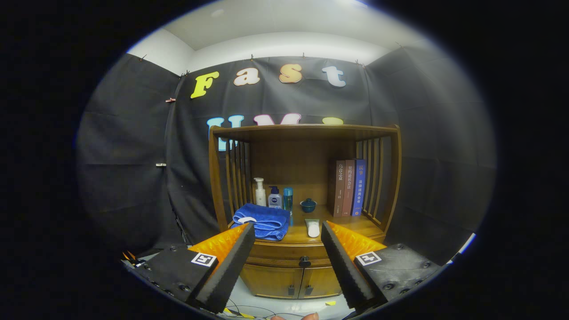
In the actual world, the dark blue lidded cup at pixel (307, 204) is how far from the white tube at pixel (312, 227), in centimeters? I get 16.6cm.
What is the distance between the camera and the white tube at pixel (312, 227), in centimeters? I'd say 44.2cm.
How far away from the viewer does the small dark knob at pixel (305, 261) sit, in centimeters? 34.0cm, roughly.
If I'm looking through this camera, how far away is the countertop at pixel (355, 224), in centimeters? That's 46.1cm.
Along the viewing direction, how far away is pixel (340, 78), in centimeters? Maybe 100.5cm.
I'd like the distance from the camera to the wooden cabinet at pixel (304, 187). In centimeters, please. 71.0cm.
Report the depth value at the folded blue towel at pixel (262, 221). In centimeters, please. 42.4cm from the camera.
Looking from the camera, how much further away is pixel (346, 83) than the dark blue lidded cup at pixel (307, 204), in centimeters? About 40.6cm.
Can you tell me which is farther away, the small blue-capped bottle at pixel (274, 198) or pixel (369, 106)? Looks like pixel (369, 106).
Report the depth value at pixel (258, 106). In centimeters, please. Close to 101.7cm.
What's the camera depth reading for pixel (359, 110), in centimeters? Maybe 102.2cm.
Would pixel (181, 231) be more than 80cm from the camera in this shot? yes
